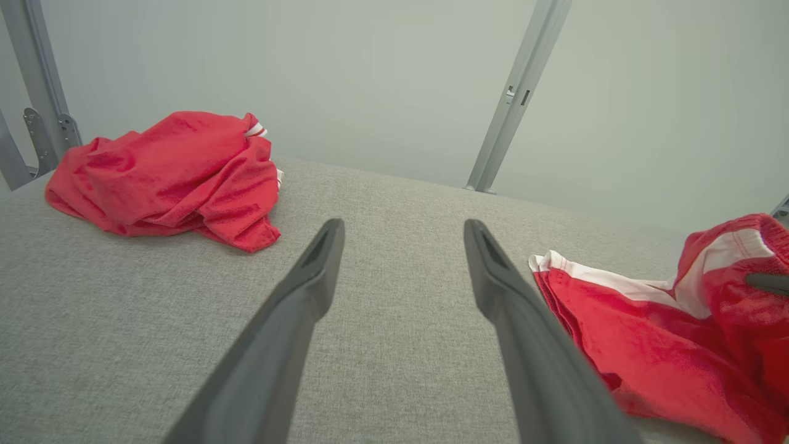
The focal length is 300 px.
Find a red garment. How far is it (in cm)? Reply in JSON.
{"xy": [168, 180], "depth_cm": 22.6}
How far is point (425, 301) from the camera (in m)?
0.248
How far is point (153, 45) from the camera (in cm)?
58.3
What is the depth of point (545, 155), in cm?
77.1
